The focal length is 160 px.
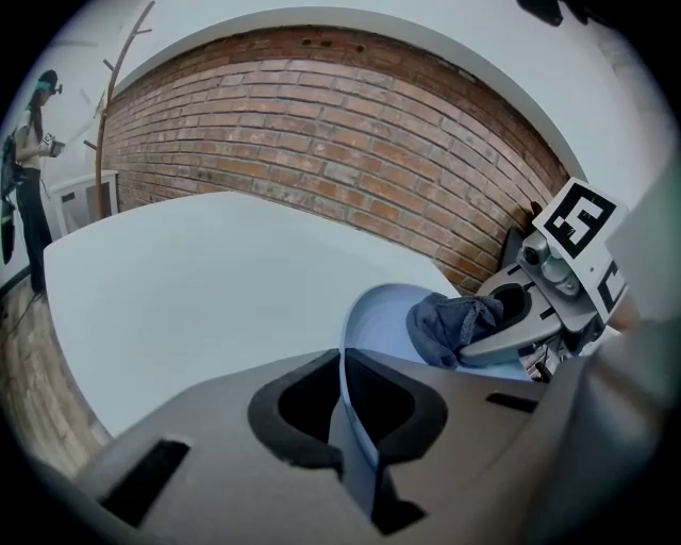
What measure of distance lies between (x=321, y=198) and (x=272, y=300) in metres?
0.45

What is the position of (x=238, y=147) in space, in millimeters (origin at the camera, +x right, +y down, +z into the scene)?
(-383, -466, 451)

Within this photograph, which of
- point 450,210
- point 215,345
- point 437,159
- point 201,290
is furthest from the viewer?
point 450,210

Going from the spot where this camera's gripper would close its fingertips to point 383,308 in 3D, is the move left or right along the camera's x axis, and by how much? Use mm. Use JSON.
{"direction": "right", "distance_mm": 42}

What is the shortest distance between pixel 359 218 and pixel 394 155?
238 millimetres

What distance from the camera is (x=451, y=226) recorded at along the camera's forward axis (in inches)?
19.88

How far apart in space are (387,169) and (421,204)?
0.16m

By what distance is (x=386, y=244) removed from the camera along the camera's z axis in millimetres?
528

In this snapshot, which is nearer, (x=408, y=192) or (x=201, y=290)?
(x=201, y=290)

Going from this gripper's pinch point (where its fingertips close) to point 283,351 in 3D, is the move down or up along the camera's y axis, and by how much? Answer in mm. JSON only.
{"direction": "down", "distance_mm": 19}

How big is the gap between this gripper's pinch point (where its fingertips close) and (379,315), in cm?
7.3

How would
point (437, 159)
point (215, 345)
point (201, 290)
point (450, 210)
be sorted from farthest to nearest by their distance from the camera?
point (450, 210) → point (437, 159) → point (201, 290) → point (215, 345)

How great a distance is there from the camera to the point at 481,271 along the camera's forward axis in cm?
56.6

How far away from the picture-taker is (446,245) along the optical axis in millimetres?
540

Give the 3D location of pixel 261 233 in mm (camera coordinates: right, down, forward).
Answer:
(-164, -78, 306)

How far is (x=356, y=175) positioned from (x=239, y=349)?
21.24 inches

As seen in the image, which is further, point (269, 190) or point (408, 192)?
point (269, 190)

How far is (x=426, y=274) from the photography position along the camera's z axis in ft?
1.34

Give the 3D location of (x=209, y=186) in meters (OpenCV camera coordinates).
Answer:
(-0.568, -0.365, 0.526)

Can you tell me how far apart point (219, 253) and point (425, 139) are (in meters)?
0.63

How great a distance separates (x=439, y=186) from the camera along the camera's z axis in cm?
45.3

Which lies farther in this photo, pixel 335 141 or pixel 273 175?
pixel 273 175

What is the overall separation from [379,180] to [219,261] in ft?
1.62

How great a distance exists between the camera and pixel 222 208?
356mm

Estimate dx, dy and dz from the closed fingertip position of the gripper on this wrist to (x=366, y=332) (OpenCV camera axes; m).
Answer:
(0.018, 0.008, 0.044)

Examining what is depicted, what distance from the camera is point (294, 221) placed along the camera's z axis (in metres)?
0.43

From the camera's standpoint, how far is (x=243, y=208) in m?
0.40
